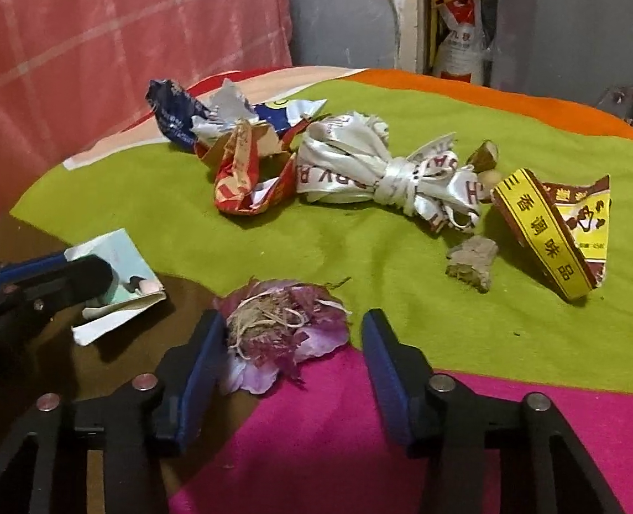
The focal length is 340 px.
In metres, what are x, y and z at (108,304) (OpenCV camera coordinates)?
(-0.082, 0.020, 0.116)

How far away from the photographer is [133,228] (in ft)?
0.51

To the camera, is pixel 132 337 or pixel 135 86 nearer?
pixel 132 337

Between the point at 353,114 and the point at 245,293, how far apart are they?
0.378ft

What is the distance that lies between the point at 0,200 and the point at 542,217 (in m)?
0.35

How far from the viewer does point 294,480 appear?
0.286 ft

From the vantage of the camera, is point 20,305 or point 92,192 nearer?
point 20,305

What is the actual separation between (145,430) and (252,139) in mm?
141

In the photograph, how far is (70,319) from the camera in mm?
124

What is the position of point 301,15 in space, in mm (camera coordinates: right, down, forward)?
(-21, -485, 560)

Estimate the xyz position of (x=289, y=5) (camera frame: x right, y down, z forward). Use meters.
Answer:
(-0.041, -0.460, 0.498)

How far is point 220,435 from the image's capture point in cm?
9.8

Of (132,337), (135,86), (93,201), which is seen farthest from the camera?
(135,86)

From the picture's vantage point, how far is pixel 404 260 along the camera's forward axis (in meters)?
0.14

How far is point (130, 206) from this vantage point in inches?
6.53

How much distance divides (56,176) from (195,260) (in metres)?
0.17

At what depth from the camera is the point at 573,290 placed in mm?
108

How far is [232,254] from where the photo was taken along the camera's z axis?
14.4cm

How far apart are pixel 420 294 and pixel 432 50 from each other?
5.057 feet

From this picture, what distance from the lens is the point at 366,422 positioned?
0.322ft

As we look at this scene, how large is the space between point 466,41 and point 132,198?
152.4cm

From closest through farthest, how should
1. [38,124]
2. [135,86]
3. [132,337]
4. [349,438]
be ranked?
[349,438] → [132,337] → [38,124] → [135,86]

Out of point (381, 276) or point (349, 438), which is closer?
point (349, 438)
